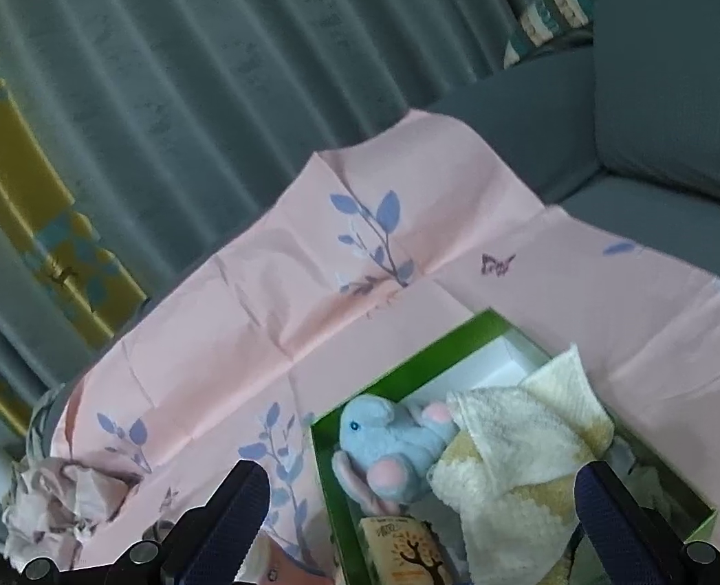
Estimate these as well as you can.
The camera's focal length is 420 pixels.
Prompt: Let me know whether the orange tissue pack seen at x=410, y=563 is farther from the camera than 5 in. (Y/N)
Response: Y.

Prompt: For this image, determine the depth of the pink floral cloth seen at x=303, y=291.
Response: Its depth is about 26.9 in.

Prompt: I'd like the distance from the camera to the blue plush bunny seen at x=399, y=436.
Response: It's 12.7 in away.

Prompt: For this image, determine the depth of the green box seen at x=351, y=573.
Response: About 9.3 in.

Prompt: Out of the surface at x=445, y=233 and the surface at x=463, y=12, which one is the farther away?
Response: Looks like the surface at x=463, y=12.

